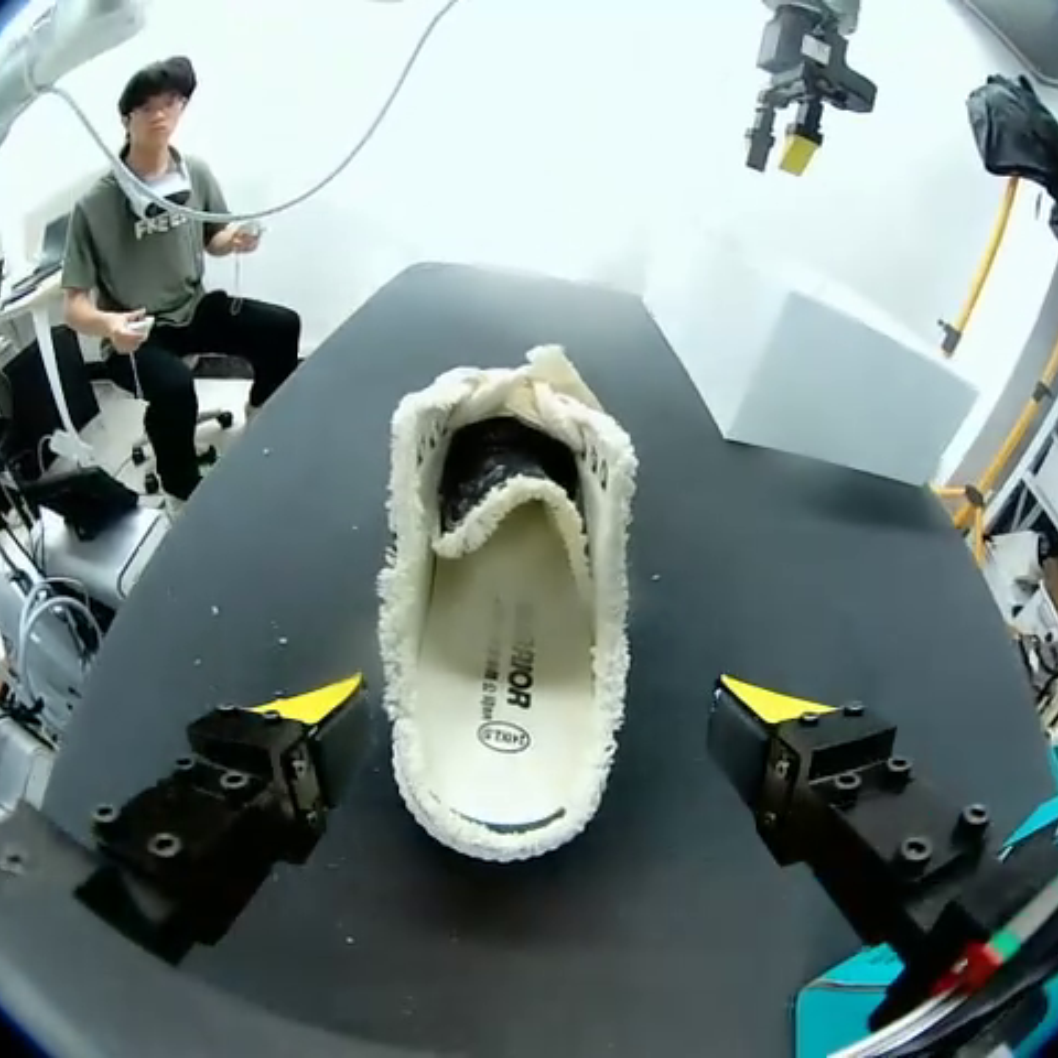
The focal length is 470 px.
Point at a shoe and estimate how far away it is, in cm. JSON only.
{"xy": [503, 585], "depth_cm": 19.6}
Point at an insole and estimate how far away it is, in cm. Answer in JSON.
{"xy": [508, 710], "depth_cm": 15.4}
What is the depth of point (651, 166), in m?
1.104
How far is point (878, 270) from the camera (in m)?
1.197
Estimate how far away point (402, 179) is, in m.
1.149
